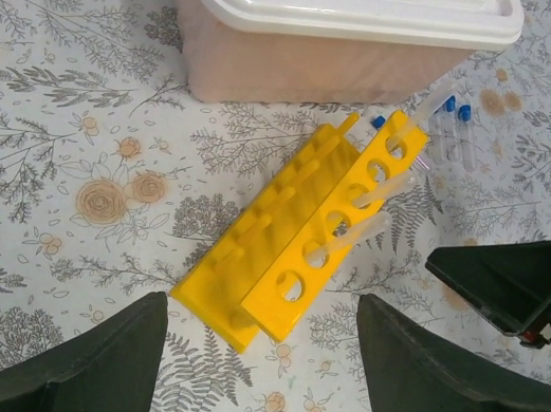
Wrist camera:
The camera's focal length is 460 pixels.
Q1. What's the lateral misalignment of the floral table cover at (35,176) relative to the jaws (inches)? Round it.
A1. For the floral table cover at (35,176): 7 inches to the left.

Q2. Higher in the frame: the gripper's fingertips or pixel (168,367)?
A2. The gripper's fingertips are higher in the frame.

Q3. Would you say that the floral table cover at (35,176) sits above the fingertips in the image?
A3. Yes.

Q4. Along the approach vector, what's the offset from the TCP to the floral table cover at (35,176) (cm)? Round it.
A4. About 19 centimetres.

